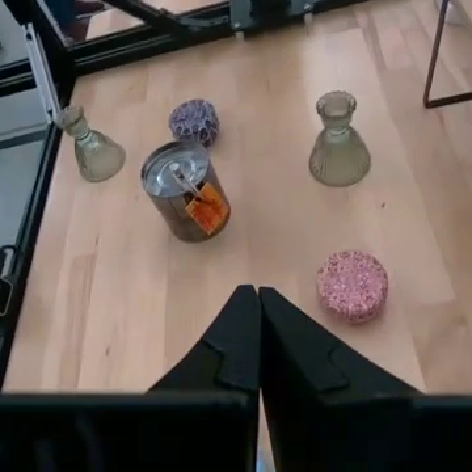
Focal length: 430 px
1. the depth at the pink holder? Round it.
37 cm or so.
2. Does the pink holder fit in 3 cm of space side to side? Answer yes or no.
no
